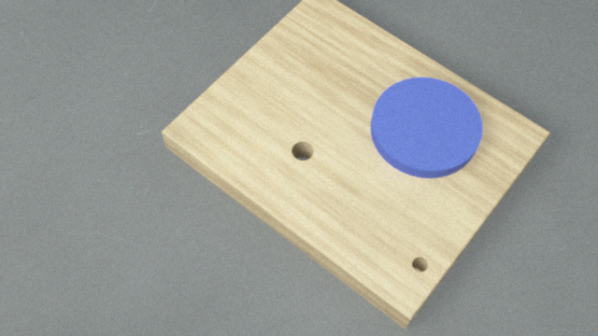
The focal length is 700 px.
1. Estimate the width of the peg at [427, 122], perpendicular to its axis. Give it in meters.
0.045
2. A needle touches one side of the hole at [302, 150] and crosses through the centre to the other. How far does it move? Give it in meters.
0.009
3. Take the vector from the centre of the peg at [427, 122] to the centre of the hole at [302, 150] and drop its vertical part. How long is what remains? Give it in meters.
0.051
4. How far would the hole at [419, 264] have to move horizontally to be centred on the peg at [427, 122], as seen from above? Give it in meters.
0.059
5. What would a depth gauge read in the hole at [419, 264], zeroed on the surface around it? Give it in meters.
0.012
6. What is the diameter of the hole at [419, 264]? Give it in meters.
0.006
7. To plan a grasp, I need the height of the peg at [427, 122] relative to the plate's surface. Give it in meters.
0.006
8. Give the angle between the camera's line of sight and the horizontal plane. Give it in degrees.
61
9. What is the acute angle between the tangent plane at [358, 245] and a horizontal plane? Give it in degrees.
0
